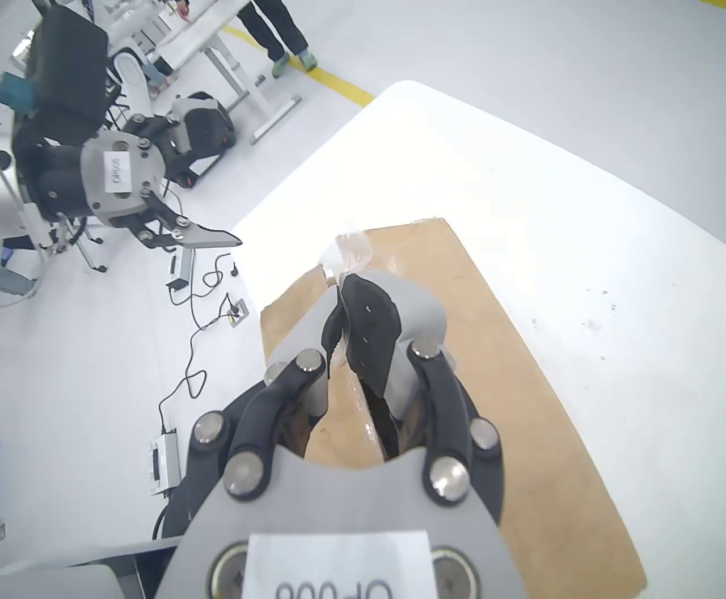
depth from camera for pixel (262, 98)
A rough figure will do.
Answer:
179 centimetres.
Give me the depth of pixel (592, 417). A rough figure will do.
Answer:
29 centimetres.
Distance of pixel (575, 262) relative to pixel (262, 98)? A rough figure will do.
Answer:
212 centimetres.
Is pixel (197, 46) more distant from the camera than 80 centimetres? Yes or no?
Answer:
Yes.
